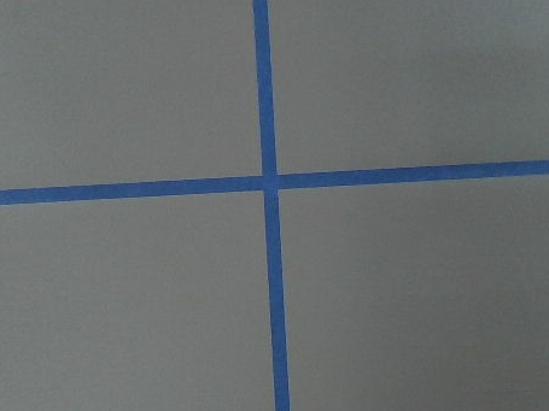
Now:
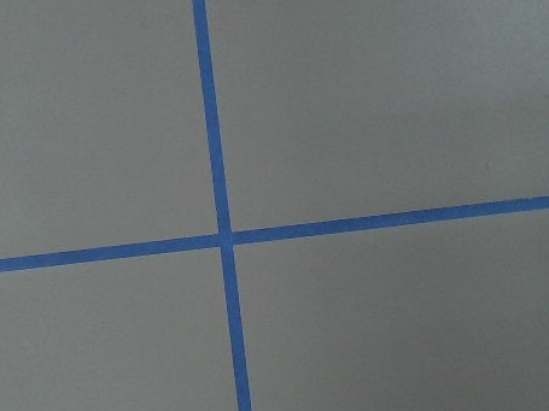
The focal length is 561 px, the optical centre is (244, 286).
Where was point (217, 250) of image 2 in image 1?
[260, 193]
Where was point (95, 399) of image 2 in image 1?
[116, 352]
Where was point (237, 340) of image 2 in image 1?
[276, 296]
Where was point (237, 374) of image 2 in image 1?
[273, 333]
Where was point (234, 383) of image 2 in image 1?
[270, 343]
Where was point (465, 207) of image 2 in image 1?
[540, 163]
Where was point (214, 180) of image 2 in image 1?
[261, 113]
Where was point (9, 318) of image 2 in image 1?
[22, 257]
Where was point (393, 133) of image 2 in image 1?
[468, 72]
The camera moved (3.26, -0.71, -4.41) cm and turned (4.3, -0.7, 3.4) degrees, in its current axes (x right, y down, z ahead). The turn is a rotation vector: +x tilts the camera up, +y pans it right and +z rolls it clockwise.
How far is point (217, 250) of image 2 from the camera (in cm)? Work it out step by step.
Same point in image 1: (260, 193)
Lens distortion: small
Corrected for the turn = (260, 193) rotated by (-4.3, 0.7, -3.4) degrees = (262, 235)
Parallax in x = 262 - 217 = 45 px
Pixels from centre = 262 - 244 = 18 px
Depth = (focal length * move right - pixels from centre * move ahead) / parallax = (561 * 3.26 - 18 * (-4.41)) / 45 = (1828.86 - (-79.38)) / 45 = 1908.24 / 45 = 42.4 cm
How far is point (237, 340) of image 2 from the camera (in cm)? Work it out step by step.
Same point in image 1: (276, 296)
Lens distortion: small
Corrected for the turn = (276, 296) rotated by (-4.3, 0.7, -3.4) degrees = (285, 336)
Parallax in x = 285 - 237 = 48 px
Pixels from centre = 285 - 244 = 41 px
Depth = (focal length * move right - pixels from centre * move ahead) / parallax = (561 * 3.26 - 41 * (-4.41)) / 48 = (1828.86 - (-180.81)) / 48 = 2009.67 / 48 = 41.9 cm
